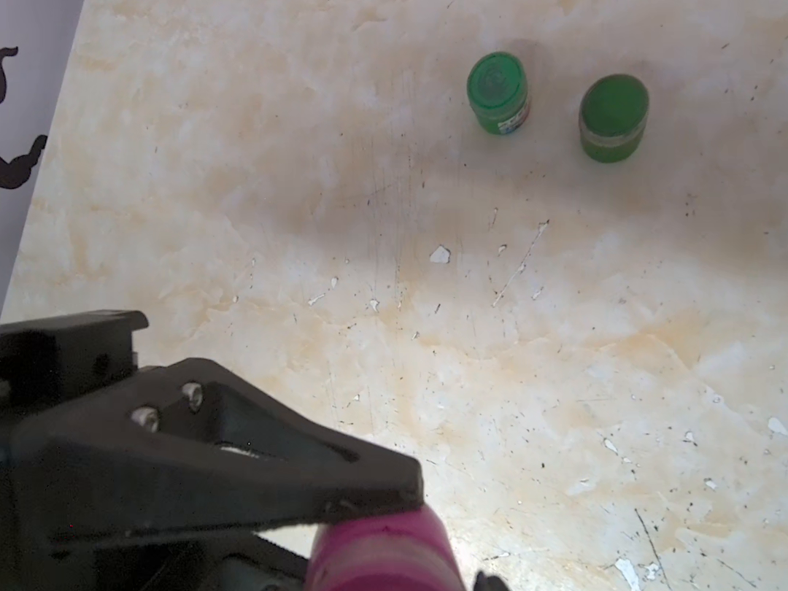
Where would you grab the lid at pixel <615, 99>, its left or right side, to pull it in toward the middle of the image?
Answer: left
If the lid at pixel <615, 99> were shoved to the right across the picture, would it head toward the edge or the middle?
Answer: the edge
